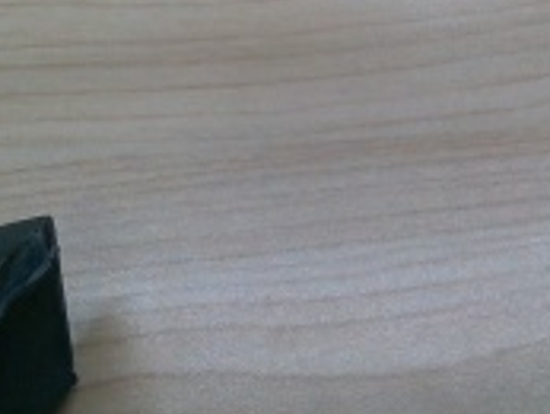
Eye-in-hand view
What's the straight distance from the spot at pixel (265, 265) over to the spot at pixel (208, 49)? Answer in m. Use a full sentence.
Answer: Measured point to point, the spot at pixel (265, 265) and the spot at pixel (208, 49) are 0.043m apart.
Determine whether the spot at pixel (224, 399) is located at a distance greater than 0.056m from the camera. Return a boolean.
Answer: true
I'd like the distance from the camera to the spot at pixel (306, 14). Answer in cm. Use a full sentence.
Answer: The spot at pixel (306, 14) appears at a camera distance of 12.6cm.
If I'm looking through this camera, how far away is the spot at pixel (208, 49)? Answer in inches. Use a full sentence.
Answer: The spot at pixel (208, 49) lies at roughly 4.9in from the camera.
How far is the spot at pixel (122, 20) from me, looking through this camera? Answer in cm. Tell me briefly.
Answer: The spot at pixel (122, 20) is at a depth of 12.8cm.
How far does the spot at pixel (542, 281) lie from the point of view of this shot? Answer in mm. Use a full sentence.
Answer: The range from the camera to the spot at pixel (542, 281) is 99mm.
